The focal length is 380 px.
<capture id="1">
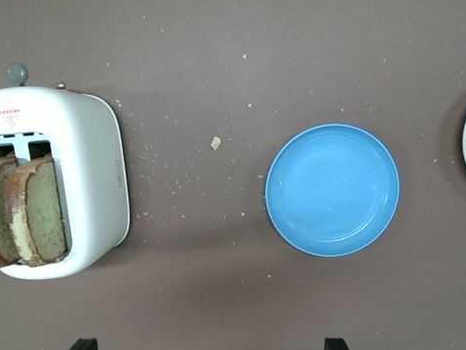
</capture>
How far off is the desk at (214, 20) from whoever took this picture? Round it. 0.56 meters
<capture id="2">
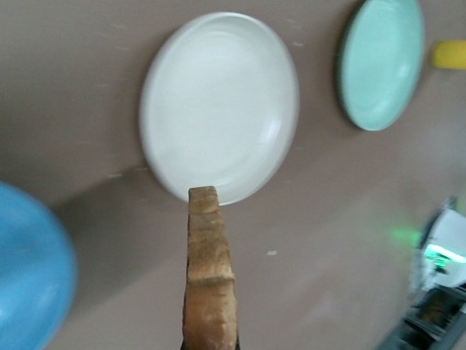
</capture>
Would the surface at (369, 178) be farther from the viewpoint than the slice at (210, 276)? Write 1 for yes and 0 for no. 1
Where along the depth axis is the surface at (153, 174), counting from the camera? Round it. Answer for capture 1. 0.59 meters
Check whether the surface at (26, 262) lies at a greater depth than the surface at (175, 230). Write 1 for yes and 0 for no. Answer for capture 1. 0
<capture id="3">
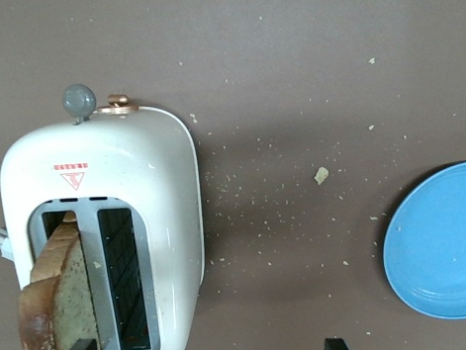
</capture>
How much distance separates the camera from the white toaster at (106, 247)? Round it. 0.29 meters
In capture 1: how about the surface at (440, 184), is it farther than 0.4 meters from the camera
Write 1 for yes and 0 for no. 1
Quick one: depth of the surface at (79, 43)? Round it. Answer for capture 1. 0.57 meters
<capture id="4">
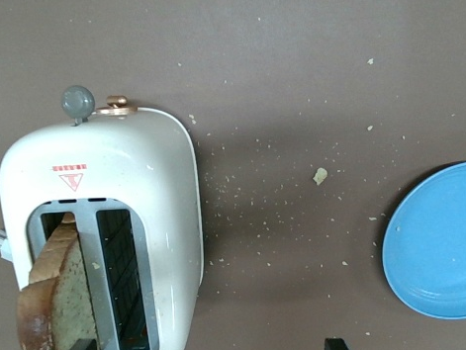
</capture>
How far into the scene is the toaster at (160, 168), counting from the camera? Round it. 0.28 meters
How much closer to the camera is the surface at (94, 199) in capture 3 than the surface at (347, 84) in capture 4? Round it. 0.13 meters
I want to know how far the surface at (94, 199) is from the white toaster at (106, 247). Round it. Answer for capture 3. 0.04 meters
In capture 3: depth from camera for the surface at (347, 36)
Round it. 0.40 meters
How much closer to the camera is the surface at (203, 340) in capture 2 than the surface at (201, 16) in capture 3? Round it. 0.28 meters
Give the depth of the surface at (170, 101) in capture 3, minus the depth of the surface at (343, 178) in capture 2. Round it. -0.22 meters
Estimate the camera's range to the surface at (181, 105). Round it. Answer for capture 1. 0.58 meters
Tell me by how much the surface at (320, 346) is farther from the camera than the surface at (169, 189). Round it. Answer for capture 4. 0.20 meters
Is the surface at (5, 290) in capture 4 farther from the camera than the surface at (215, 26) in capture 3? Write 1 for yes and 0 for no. 1
